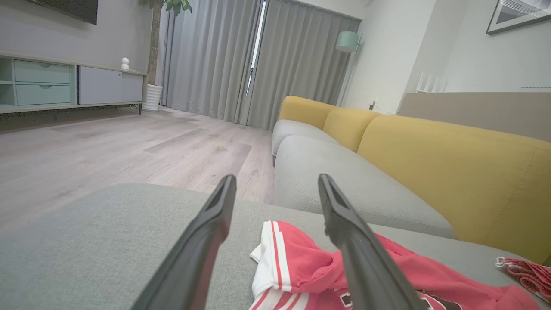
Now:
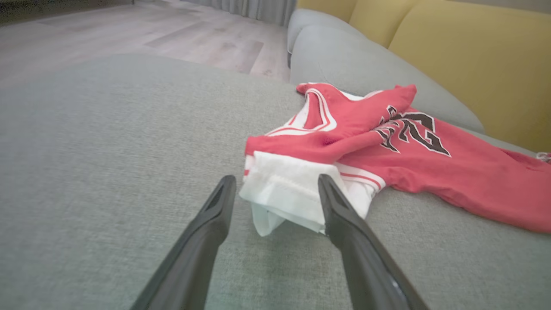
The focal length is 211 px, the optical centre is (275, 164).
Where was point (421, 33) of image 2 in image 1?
[382, 141]
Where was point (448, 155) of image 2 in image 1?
hidden
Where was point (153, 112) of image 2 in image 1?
[146, 260]
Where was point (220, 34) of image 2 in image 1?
[214, 139]
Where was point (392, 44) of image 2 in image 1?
[360, 148]
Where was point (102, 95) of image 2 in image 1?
[104, 243]
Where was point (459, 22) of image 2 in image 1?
[410, 134]
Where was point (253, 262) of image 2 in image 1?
out of view
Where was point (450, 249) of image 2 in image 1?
out of view
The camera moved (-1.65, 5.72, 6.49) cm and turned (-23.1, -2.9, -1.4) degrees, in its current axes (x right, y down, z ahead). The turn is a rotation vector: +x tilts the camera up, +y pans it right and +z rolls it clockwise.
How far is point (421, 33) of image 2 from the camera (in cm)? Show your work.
In image 1: (382, 141)
Lens distortion: too large to triangulate
Estimated depth ≈ 108.6 cm
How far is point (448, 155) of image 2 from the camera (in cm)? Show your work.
In image 1: hidden, so can't triangulate
Estimated depth ≈ 26.5 cm
